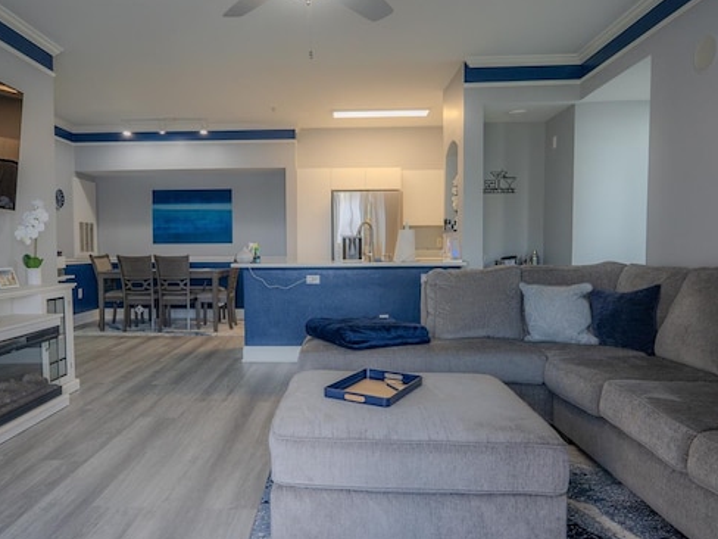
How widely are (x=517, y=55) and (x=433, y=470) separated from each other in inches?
162

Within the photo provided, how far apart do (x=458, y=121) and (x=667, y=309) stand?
8.94 feet

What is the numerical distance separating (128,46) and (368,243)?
12.7ft

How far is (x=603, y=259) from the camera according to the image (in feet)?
15.6

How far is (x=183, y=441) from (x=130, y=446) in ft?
0.92

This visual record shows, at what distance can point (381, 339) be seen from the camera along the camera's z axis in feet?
9.59

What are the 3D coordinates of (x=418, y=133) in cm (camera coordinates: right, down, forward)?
(85, -198, 717)

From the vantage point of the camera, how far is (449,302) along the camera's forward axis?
331 cm

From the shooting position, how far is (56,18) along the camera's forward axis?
3.38m

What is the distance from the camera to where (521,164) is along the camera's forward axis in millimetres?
5653

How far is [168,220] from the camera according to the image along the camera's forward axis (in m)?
7.71

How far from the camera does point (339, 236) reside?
274 inches

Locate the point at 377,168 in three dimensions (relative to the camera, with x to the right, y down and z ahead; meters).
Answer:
(0.25, -1.45, 7.00)

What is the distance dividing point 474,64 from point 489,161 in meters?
1.36

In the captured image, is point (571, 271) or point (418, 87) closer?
point (571, 271)

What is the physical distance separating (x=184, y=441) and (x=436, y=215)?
5281 millimetres

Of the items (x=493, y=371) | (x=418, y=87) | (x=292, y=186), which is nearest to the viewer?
(x=493, y=371)

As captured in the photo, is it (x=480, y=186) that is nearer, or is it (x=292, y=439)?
(x=292, y=439)

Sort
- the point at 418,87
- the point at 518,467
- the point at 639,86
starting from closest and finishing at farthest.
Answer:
the point at 518,467
the point at 639,86
the point at 418,87

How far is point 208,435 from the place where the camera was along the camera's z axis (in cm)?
274

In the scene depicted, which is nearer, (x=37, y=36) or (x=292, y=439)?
(x=292, y=439)

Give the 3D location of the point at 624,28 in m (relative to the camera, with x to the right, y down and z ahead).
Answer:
(2.03, -1.85, 3.92)

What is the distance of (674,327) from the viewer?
2654 mm
